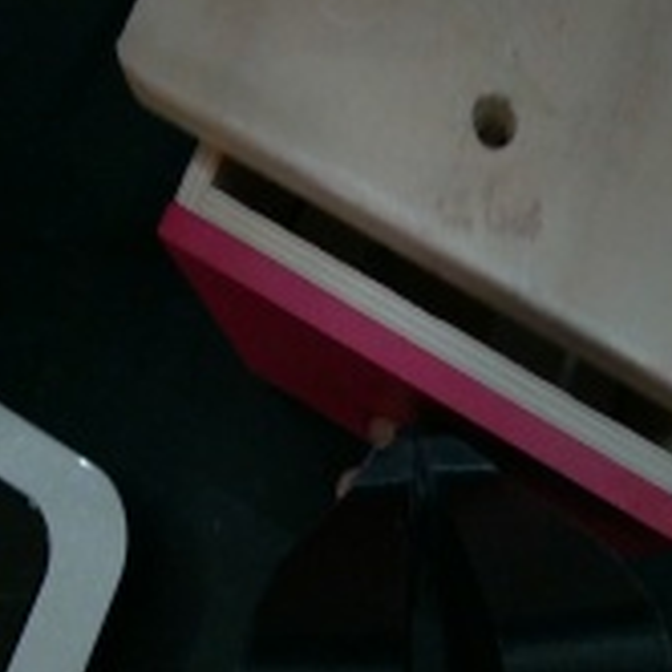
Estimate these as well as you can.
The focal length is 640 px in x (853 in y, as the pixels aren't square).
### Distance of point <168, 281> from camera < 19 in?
Yep

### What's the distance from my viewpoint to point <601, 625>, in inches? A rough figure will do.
3 in

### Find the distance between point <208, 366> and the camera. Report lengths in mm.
199 mm

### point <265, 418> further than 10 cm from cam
Yep

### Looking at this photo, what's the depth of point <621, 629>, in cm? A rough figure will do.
7 cm

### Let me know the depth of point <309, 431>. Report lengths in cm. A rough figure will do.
19 cm

